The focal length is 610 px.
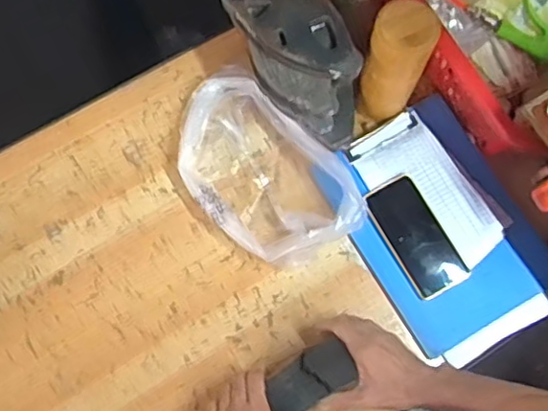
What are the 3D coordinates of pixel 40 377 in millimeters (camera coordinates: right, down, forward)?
(-307, 227, 803)

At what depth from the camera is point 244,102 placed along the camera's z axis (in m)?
0.903

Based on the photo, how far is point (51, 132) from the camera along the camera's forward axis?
89.8 cm

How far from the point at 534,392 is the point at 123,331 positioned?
0.511 m

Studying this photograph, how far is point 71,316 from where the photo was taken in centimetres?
82.4

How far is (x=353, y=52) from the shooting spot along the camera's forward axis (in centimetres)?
76.4

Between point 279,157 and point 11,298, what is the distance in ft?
1.372

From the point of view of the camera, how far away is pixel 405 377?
69.1 cm

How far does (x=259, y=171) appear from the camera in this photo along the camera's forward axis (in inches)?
34.82

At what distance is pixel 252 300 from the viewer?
2.724ft

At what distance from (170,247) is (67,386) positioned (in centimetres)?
22.4

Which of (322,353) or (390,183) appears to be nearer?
(322,353)

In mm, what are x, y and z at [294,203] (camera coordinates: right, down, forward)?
(30, -3, 881)

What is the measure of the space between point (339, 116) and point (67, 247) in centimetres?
41.7

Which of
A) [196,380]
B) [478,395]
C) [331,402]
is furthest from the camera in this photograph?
[196,380]

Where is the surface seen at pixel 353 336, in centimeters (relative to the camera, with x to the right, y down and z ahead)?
(9.5, 15.7, 72.6)

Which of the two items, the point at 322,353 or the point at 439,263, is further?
the point at 439,263

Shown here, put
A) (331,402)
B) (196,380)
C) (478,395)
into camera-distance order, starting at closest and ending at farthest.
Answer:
(478,395) < (331,402) < (196,380)

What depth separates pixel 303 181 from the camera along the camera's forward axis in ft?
2.890

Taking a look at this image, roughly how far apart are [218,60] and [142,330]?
1.397 feet

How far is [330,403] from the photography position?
71.8 centimetres

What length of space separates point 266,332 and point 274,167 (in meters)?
0.238
